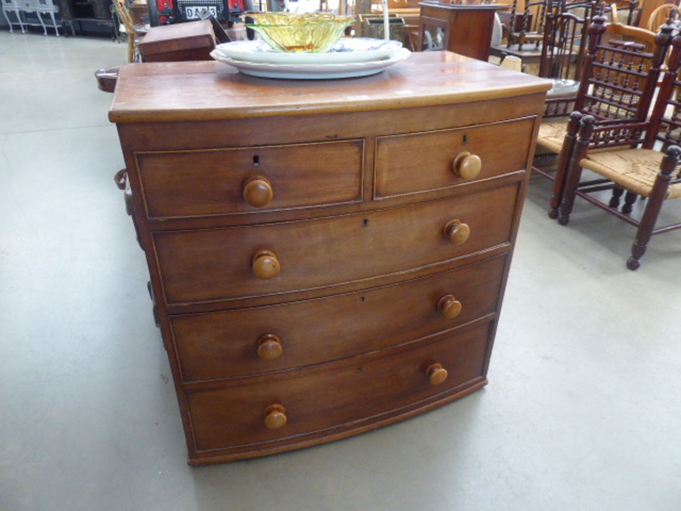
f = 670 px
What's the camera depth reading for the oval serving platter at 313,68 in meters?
1.55
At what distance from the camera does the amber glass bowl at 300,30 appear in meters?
1.60
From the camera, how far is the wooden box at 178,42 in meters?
1.92
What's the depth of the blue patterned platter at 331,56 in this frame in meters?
1.57
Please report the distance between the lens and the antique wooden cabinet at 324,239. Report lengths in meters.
1.60
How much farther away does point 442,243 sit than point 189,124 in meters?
0.37
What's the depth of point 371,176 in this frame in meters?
1.56
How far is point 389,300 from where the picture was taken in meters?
1.78
